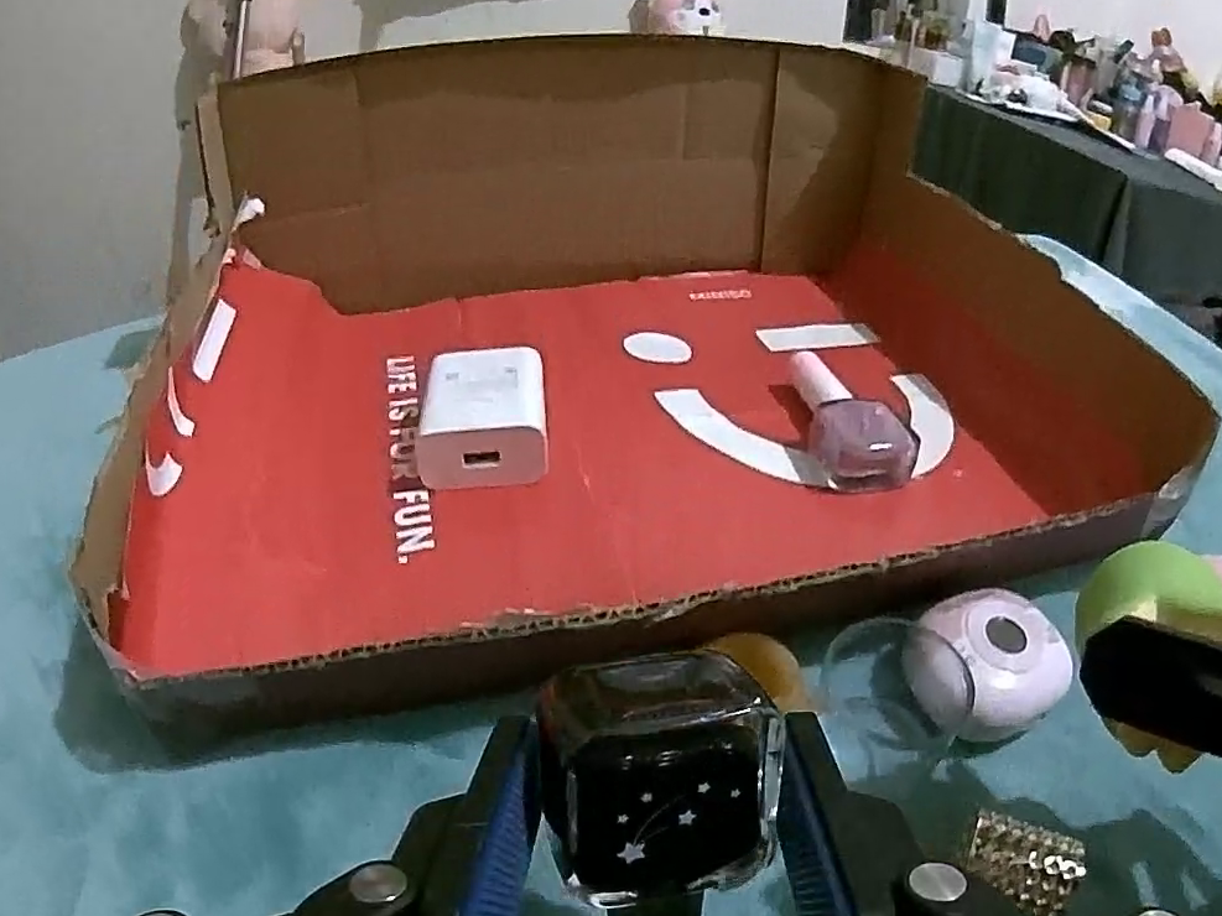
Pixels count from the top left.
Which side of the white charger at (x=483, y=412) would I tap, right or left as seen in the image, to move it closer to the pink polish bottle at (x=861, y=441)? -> Left.
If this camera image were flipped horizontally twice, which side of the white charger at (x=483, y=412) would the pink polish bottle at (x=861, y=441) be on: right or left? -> Right.
